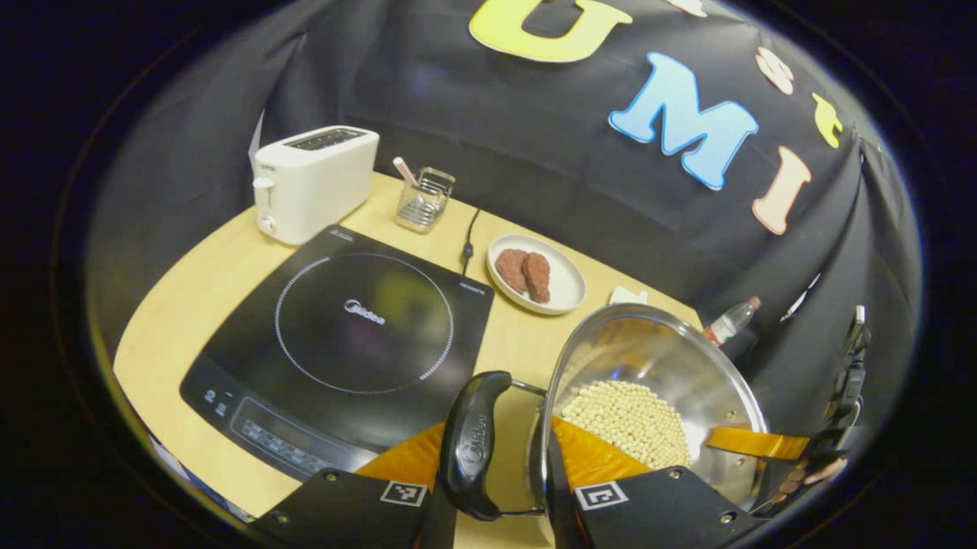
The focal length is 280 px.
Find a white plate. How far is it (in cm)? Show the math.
Pixel: (566, 281)
Endpoints: (489, 244), (579, 304)
Size in the image = √((579 - 489)² + (304 - 244)²) = 108 px
Physical size ≈ 22.6 cm
Depth = focal length × physical size / size in the image = 280 × 22.6 / 108 = 58.6 cm
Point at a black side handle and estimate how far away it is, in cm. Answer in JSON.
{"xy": [469, 425], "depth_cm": 9.4}
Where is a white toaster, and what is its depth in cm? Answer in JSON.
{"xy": [314, 169], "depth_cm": 29.9}
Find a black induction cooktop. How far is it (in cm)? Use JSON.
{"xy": [333, 365], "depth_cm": 22.5}
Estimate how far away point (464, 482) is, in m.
0.07
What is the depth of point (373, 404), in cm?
21.7
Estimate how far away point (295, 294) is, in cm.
26.0
